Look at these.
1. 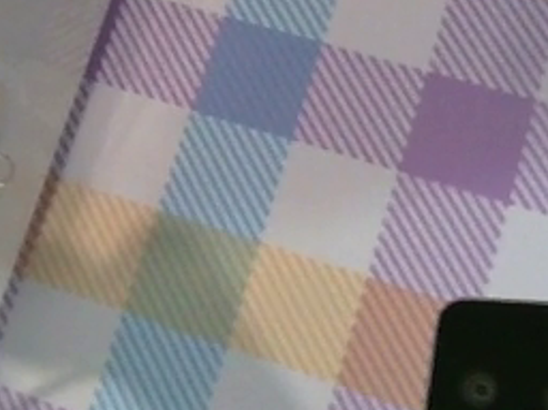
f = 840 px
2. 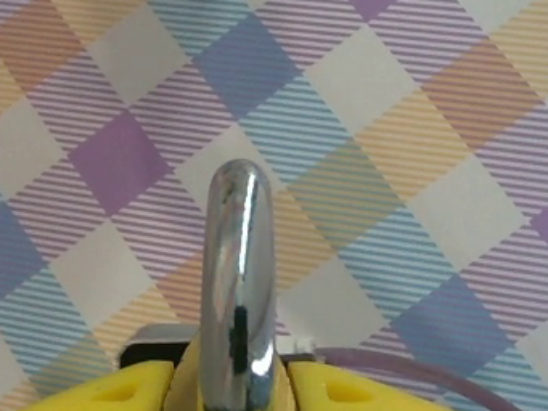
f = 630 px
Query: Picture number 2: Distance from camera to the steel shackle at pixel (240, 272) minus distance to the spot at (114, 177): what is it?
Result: -61.9 cm
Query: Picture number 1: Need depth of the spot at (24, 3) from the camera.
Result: 46.7 cm
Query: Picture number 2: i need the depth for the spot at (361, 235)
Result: 67.4 cm
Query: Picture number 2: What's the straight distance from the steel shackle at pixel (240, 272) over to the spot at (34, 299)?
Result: 67.8 cm
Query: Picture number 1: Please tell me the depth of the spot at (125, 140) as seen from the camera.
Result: 69.9 cm
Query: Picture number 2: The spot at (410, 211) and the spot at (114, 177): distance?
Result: 32.1 cm
